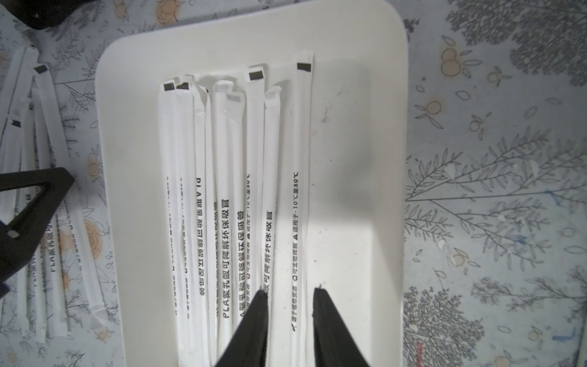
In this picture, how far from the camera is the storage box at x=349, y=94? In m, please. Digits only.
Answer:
0.139
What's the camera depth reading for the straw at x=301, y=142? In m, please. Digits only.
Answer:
0.147
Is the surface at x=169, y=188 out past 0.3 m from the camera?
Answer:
nope
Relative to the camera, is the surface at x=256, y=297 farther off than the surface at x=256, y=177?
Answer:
nope
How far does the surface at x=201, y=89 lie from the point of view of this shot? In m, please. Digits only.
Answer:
0.154
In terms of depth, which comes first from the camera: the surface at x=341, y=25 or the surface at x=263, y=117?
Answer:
surface at x=341, y=25
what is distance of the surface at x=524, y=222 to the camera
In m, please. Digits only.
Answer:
0.131
